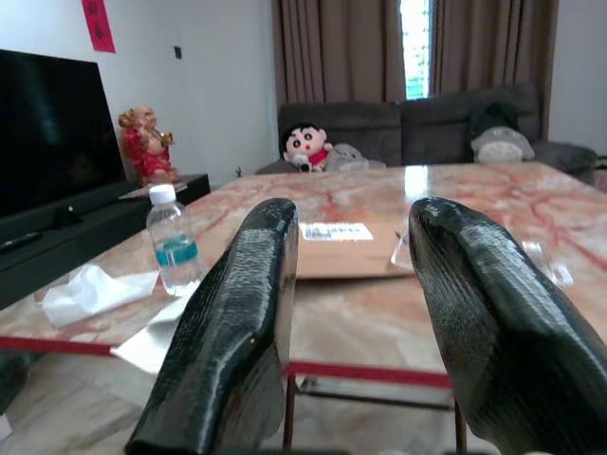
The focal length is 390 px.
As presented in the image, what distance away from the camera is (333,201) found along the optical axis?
850 millimetres

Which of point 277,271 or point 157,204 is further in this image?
point 157,204

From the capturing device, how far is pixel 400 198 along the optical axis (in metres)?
0.817

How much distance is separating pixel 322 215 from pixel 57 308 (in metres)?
0.462

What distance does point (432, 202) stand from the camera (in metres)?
0.087

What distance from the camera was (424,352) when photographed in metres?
0.340

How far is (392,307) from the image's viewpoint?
1.354 feet

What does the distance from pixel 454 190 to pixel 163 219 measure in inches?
25.04

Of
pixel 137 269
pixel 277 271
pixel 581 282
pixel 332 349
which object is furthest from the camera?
pixel 137 269

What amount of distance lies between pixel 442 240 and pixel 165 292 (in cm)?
48.4

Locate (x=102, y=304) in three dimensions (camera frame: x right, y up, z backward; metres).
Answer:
(-0.244, -0.099, -0.471)

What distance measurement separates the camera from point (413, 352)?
0.342m

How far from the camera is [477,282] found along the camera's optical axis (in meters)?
0.062

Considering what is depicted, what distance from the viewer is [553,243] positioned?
53.1 centimetres

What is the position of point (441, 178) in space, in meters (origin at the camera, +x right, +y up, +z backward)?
(0.351, 0.114, -0.953)

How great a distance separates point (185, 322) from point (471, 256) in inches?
1.93

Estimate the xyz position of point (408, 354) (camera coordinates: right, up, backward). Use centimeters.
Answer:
(9.5, -11.6, -33.8)

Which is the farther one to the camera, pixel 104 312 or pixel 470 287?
pixel 104 312

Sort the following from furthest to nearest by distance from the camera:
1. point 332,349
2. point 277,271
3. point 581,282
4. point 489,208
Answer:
point 489,208 > point 581,282 > point 332,349 > point 277,271

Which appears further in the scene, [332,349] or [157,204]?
[157,204]

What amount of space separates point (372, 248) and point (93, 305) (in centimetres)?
35.6

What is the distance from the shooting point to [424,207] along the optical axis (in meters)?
0.087
